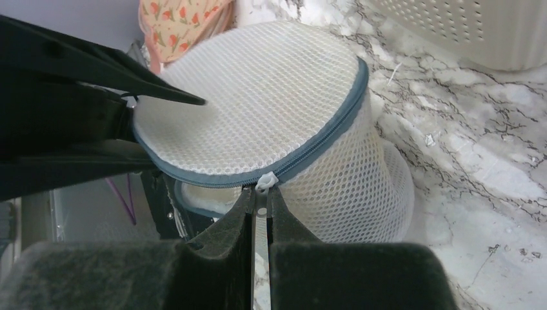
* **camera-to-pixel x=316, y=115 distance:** 158 millimetres
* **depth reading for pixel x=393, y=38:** 292 millimetres
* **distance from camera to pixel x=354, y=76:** 168 millimetres
